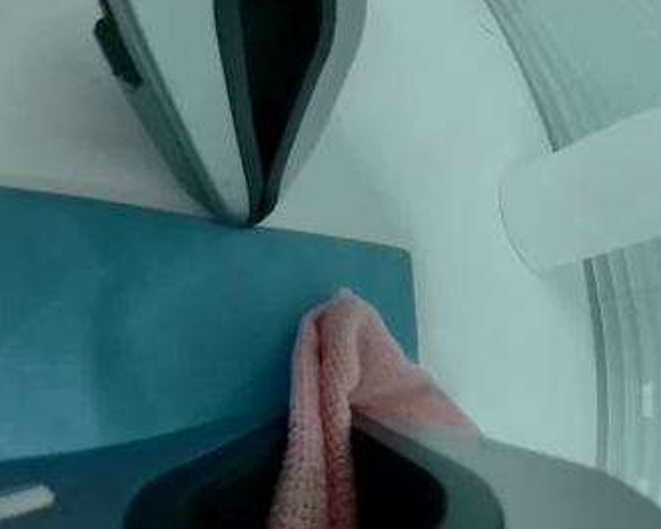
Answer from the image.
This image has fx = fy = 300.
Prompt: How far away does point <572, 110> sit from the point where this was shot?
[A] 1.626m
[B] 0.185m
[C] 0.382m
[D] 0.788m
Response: [C]

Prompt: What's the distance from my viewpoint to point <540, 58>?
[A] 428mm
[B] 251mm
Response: [A]

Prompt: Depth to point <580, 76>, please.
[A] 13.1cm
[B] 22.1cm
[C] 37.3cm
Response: [C]

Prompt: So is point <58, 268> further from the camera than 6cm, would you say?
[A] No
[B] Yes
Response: [B]

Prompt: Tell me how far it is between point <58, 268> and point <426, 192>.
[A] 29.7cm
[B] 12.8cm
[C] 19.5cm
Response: [C]

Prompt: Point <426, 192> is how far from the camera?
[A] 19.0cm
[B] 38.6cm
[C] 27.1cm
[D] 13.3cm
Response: [A]

